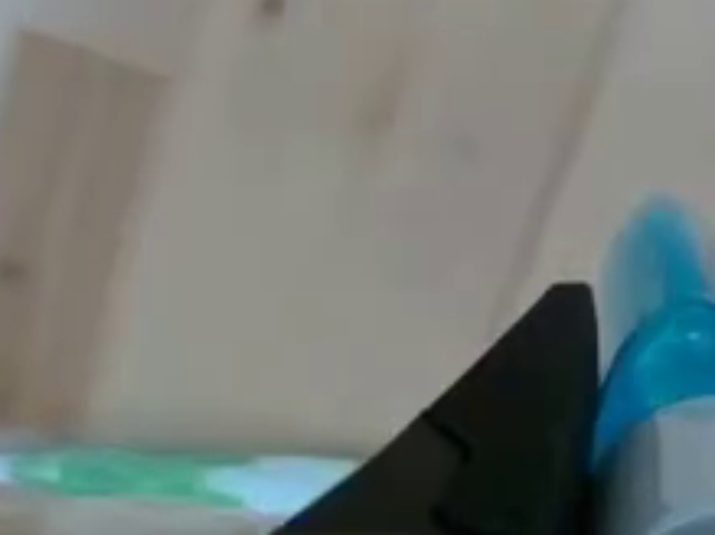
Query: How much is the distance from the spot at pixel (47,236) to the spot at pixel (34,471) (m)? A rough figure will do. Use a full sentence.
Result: The spot at pixel (47,236) and the spot at pixel (34,471) sit about 0.06 metres from each other.
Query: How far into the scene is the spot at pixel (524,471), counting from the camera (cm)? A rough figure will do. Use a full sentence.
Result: The estimated depth of the spot at pixel (524,471) from the camera is 7 centimetres.
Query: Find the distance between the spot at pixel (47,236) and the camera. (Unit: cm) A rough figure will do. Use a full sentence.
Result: Along the camera's viewing axis, the spot at pixel (47,236) is 28 centimetres out.
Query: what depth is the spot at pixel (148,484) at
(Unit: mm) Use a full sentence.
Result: The distance between the lens and the spot at pixel (148,484) is 286 millimetres.
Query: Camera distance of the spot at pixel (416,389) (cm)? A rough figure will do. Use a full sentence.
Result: The estimated depth of the spot at pixel (416,389) from the camera is 27 centimetres.
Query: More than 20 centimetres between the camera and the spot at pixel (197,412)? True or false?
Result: True.
